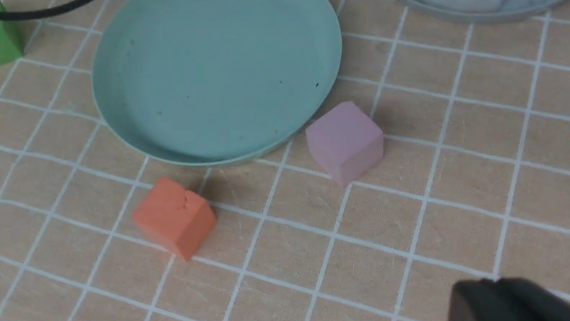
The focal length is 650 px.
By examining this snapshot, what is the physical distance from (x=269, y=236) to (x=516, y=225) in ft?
0.494

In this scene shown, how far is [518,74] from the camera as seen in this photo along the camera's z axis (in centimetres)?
46.3

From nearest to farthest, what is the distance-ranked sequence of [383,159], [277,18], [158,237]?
[158,237] < [383,159] < [277,18]

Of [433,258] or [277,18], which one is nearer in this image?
[433,258]

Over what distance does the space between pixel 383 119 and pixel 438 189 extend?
63 mm

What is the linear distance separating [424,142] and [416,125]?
0.014 meters

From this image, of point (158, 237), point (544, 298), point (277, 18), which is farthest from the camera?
point (277, 18)

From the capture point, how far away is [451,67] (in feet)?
1.551

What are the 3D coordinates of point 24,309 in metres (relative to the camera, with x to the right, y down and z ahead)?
(-0.171, 0.098, 0.419)

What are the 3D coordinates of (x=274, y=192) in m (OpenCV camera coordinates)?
(-0.007, 0.022, 0.440)

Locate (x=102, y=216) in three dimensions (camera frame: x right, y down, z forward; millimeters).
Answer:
(-127, 39, 447)

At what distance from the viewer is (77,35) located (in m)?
0.533

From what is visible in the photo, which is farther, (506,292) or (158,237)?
(158,237)

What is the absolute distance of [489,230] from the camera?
41.0 cm

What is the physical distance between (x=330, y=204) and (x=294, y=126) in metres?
0.062

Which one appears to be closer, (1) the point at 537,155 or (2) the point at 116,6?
(1) the point at 537,155

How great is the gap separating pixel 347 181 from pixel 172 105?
0.145 metres

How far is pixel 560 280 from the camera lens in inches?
15.40

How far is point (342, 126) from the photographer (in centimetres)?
41.8

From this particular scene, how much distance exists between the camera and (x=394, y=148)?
0.446 m

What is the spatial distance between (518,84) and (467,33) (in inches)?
2.14

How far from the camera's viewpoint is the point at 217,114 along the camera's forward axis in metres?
0.474

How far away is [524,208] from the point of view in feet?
1.361
